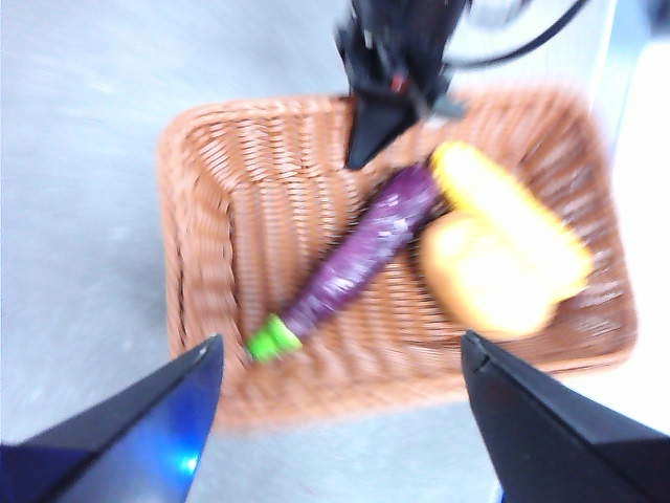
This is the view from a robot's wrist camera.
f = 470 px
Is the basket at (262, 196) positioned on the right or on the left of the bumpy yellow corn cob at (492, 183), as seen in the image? left
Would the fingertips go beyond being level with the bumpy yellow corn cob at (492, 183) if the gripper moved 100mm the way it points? nope
